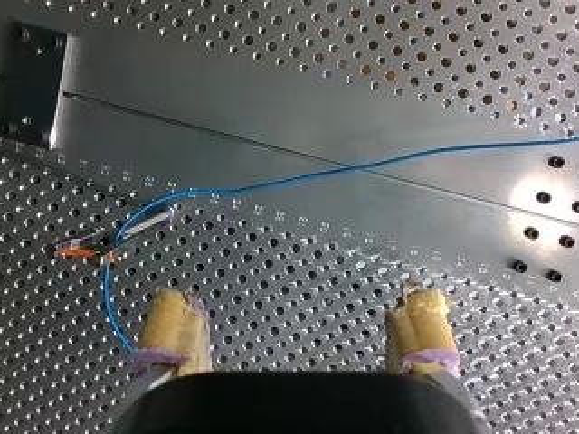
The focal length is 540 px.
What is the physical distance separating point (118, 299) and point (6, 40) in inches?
9.53

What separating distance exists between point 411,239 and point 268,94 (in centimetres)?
17.2

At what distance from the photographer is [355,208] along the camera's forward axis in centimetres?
46.6

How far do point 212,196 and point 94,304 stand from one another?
15.2cm

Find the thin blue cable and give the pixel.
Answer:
(377, 165)

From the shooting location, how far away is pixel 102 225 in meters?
0.490

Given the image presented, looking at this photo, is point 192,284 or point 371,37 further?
point 192,284

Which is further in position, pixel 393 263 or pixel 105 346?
pixel 105 346

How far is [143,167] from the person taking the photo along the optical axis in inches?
18.82

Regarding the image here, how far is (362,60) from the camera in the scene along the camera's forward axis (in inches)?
17.57

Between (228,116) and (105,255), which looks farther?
(228,116)

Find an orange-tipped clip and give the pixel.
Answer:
(96, 248)

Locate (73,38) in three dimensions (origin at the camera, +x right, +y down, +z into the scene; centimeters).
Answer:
(-18.2, -15.0, 46.6)

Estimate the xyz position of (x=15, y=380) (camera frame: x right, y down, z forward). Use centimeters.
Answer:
(-26.3, 15.7, 52.2)

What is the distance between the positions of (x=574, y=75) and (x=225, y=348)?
372 millimetres

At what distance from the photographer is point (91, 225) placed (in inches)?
19.32

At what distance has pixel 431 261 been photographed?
0.467 meters

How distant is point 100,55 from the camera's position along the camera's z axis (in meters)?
0.466

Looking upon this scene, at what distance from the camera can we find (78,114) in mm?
476
